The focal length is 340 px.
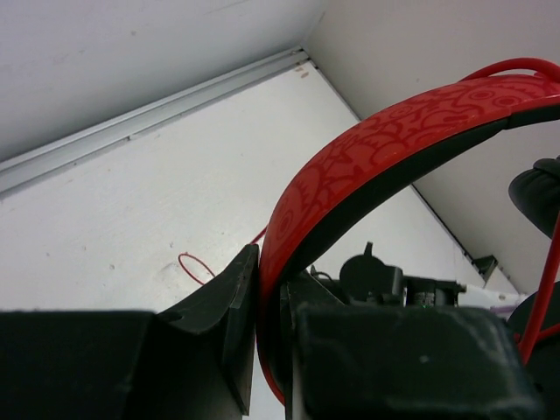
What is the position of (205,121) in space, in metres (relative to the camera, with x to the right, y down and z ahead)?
(-0.140, -0.174, 0.637)

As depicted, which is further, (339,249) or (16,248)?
(339,249)

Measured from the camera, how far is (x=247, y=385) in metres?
0.10

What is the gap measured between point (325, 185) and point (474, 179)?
79.4cm

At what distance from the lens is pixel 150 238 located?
520 mm

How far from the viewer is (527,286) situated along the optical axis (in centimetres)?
78.2

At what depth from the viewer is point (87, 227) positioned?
0.49 metres

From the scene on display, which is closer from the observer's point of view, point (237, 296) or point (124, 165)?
point (237, 296)

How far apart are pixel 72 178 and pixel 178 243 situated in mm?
184

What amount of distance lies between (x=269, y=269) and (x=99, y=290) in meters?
0.45

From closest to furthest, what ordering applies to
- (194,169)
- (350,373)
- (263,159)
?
(350,373) < (194,169) < (263,159)

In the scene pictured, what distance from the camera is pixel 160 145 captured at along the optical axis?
1.908 feet

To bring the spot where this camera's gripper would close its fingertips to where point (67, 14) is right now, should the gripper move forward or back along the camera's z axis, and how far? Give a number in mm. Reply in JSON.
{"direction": "forward", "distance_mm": 243}

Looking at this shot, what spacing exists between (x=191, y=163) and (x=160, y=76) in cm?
16.5

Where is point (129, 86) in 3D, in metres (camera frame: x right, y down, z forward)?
(-0.251, -0.213, 0.562)

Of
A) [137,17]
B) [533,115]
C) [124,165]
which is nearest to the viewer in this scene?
[533,115]

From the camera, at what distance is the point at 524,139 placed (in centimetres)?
65.2

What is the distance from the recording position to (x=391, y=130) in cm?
8.1

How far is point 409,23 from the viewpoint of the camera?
2.187 feet

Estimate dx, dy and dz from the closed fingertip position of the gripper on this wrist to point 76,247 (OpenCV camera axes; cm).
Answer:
(-27.9, 3.0, 32.3)

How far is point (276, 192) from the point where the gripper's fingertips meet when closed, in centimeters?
50.1

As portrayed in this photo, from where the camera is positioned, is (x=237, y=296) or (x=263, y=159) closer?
(x=237, y=296)

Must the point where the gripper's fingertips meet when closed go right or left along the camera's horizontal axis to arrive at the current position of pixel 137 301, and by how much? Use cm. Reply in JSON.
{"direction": "left", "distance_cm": 19.7}

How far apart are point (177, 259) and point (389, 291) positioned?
0.32 m

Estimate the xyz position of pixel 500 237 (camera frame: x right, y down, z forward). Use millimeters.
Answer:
(511, 55, 774)

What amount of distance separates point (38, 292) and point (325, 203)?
49.0 cm

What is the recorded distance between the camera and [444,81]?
26.54 inches
